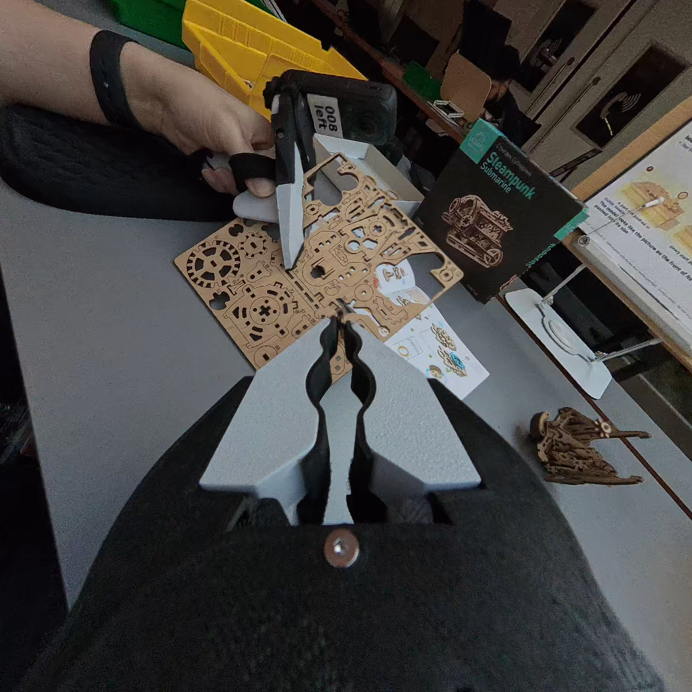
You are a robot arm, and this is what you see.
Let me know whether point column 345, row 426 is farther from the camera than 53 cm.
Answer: No.
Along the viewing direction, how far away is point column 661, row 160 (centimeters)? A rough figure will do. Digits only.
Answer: 38
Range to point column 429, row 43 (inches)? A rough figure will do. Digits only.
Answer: 102
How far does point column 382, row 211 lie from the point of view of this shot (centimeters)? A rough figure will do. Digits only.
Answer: 25
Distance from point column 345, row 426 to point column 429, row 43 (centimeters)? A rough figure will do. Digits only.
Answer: 372
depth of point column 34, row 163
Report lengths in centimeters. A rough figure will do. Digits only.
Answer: 22
